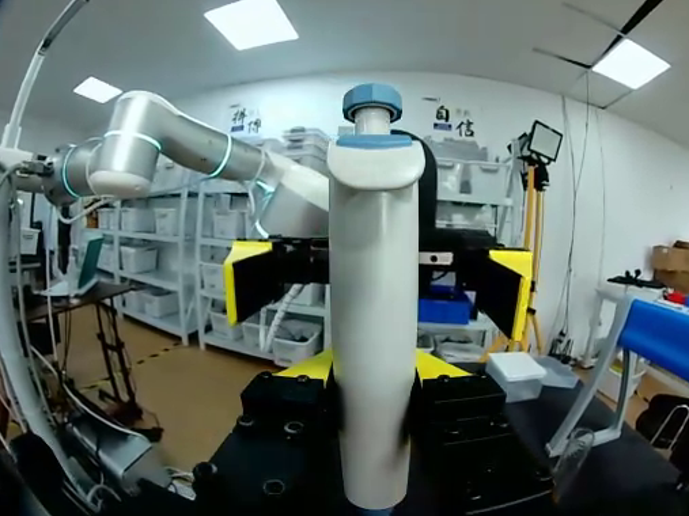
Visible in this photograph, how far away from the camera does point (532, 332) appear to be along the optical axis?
2.057 metres

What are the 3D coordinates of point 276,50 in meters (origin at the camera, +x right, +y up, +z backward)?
(-0.656, 1.802, -1.997)

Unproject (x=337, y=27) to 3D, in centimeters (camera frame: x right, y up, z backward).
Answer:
(-10.7, 174.2, -166.6)

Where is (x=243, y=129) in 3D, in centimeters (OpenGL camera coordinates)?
(-104.3, 127.1, -256.4)

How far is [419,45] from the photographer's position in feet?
5.856

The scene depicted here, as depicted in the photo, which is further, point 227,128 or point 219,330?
point 227,128

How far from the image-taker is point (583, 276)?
78.10 inches

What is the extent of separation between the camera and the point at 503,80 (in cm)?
199.8

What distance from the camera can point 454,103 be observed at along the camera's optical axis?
2.134m

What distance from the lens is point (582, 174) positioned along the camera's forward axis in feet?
6.287

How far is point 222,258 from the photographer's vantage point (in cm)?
257.5

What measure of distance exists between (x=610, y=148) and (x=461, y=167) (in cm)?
198.3

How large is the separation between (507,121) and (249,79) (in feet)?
8.552

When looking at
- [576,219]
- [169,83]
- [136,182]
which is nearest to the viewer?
[136,182]

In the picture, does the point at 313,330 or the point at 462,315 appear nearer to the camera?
the point at 462,315

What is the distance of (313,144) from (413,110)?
1014 mm

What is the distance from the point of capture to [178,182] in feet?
7.148

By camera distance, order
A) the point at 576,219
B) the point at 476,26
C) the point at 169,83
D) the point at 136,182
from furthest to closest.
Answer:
the point at 169,83
the point at 576,219
the point at 476,26
the point at 136,182

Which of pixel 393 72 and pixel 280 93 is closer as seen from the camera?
pixel 393 72

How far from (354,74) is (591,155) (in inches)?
97.50

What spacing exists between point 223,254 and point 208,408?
150.3 cm

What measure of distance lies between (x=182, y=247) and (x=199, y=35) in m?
1.832

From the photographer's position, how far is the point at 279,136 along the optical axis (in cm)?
248.8
